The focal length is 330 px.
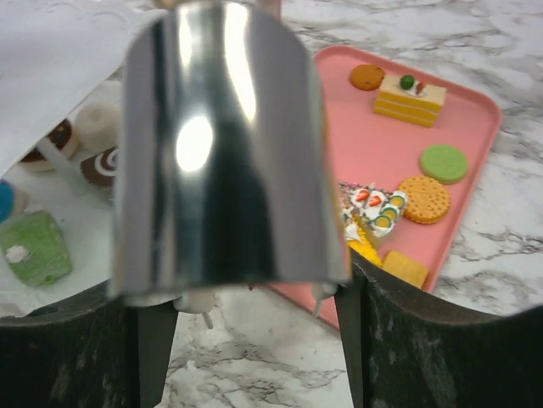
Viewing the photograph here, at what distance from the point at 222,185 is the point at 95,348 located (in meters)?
0.048

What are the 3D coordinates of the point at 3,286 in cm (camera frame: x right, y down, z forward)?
(-22.8, 6.7, 27.8)

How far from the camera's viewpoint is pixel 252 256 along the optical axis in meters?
0.090

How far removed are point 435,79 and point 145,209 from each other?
15.41 inches

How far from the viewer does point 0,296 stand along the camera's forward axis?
27.6 cm

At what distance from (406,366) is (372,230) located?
20.3 cm

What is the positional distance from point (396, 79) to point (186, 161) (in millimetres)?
320

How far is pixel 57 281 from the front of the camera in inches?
11.11

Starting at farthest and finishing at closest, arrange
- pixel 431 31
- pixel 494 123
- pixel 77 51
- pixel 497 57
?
pixel 431 31 > pixel 497 57 > pixel 494 123 > pixel 77 51

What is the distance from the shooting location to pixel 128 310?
8.7cm

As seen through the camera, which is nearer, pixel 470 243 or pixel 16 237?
pixel 16 237

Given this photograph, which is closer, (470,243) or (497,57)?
(470,243)

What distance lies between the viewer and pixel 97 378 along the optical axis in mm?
71

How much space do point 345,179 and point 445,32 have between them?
29.0cm

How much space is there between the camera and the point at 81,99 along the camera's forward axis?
20.0 cm

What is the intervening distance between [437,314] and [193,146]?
0.241ft

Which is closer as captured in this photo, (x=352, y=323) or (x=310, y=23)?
(x=352, y=323)

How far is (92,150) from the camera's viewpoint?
1.118 feet

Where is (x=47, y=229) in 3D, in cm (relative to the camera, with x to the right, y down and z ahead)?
(-18.7, 1.9, 27.1)

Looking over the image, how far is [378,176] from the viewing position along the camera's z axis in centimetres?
32.7

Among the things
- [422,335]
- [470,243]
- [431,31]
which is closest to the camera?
[422,335]

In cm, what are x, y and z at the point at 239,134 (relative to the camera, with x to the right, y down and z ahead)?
(-1.0, -2.1, 9.7)

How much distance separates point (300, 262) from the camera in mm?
98
